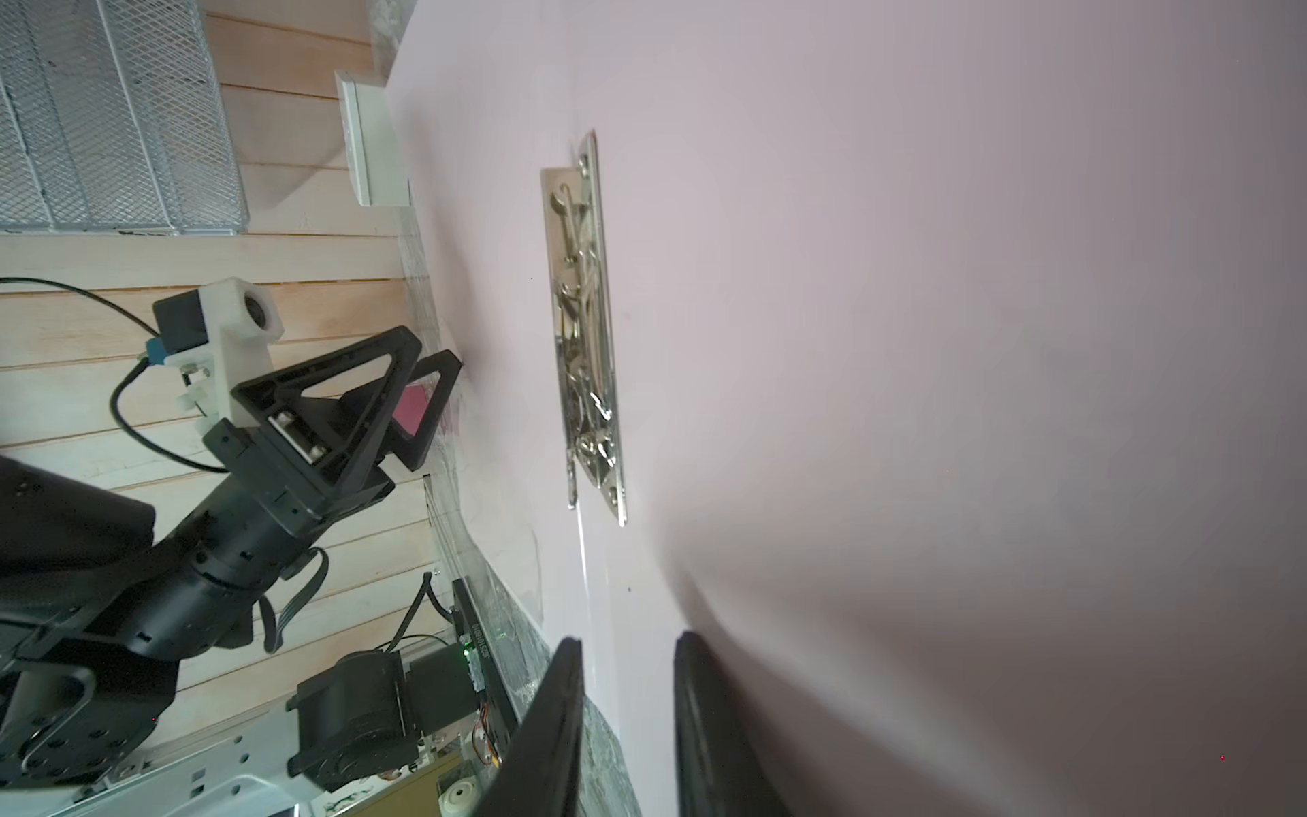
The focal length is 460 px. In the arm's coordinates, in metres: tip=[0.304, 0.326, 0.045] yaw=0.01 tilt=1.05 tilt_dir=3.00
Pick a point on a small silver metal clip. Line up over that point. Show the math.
Small silver metal clip: pixel (569, 185)
Spot straight below the gripper: (695, 620)
Gap right in the image ≈ -0.049 m
Gap up in the image ≈ 0.089 m
Image right, in the arm's axes = (cos(yaw), sin(yaw)) = (cos(0.01), sin(0.01)) = (1.000, 0.010)
Image up, in the arm's axes = (-sin(yaw), cos(yaw)) = (-0.010, 1.000)
Move = gap right × image right + gap up × image up = -0.049 × (1.000, 0.010) + 0.089 × (-0.010, 1.000) = (-0.050, 0.089) m
Target = tip + move = (0.304, 0.326) + (-0.050, 0.089) = (0.254, 0.415) m
Length of the move = √((-0.050)² + 0.089²) = 0.102 m
Lined up to begin with (within 0.02 m)? 0.102 ≥ 0.02, so no
